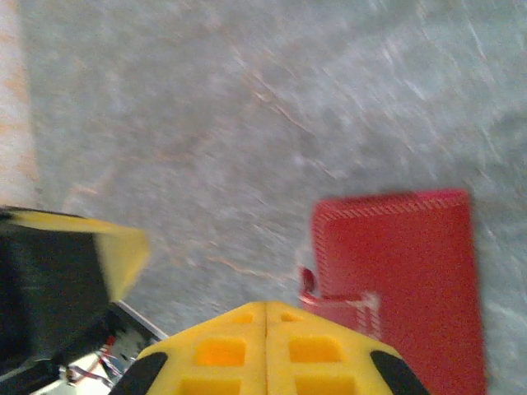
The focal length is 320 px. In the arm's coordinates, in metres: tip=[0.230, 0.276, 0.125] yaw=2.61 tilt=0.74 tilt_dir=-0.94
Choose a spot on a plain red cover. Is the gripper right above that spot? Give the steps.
Plain red cover: pixel (395, 280)
Spot straight below the gripper: (359, 255)
Error right in the image ≈ 0.014 m
Error up in the image ≈ -0.010 m
Image right, in the arm's axes = (cos(yaw), sin(yaw)) = (cos(2.61), sin(2.61)) = (-0.862, 0.507)
Image up, in the arm's axes = (-sin(yaw), cos(yaw)) = (-0.507, -0.862)
Move = error right × image right + error up × image up = 0.014 × (-0.862, 0.507) + (-0.010) × (-0.507, -0.862) = (-0.007, 0.016) m
Goal = tip + move = (0.230, 0.276) + (-0.007, 0.016) = (0.223, 0.292) m
Distance to move = √((-0.007)² + 0.016²) = 0.017 m
Lined up (within 0.02 m)? 0.017 < 0.02, so yes
